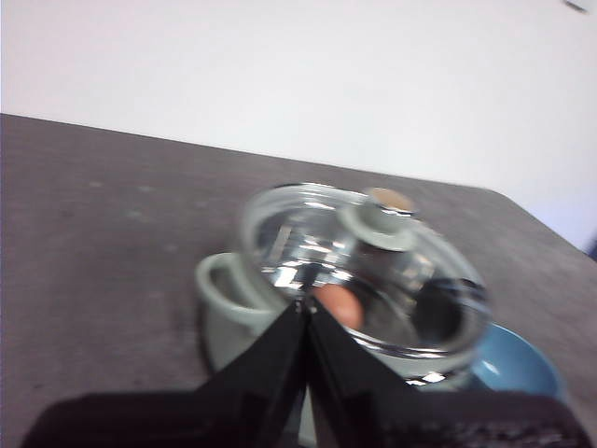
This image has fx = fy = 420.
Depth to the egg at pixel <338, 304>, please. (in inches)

16.5 inches

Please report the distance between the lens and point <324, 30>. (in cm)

78.1 centimetres

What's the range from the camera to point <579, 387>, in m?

0.541 metres

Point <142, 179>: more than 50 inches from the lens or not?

No

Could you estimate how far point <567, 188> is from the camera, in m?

1.320 metres

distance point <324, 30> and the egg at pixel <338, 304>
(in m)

0.567 metres

